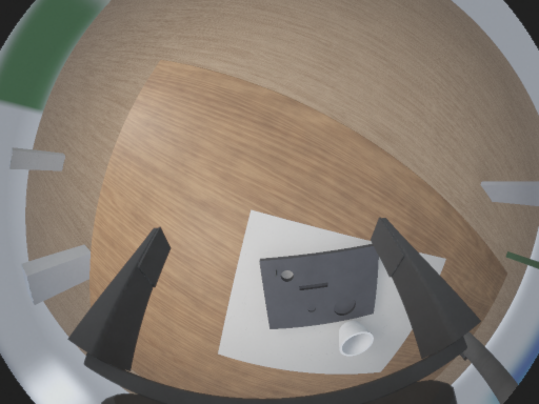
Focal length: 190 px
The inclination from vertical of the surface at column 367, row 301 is 90 deg.
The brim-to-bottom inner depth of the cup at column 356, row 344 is 2 inches.
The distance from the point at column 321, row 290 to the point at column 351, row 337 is 5 inches.
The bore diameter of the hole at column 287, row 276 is 1 inch.
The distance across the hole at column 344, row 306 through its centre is 2 inches.
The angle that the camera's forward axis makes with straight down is 5 deg.
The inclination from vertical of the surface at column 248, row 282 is 90 deg.
